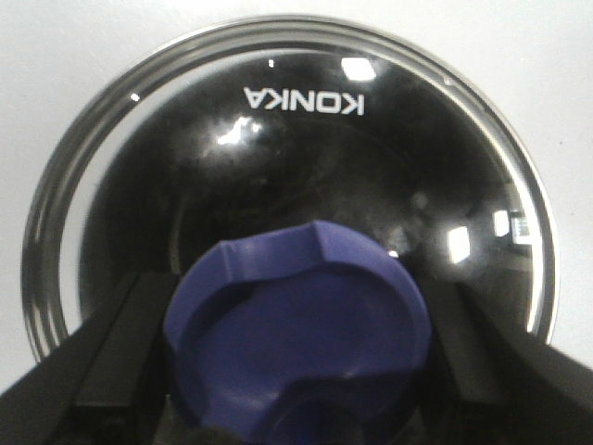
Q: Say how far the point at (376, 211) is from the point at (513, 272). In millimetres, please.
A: 70 mm
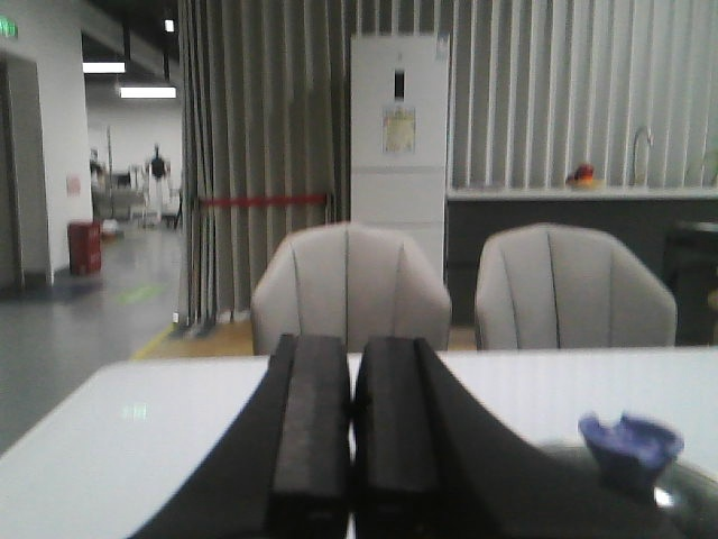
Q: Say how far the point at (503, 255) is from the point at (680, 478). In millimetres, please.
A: 1005 mm
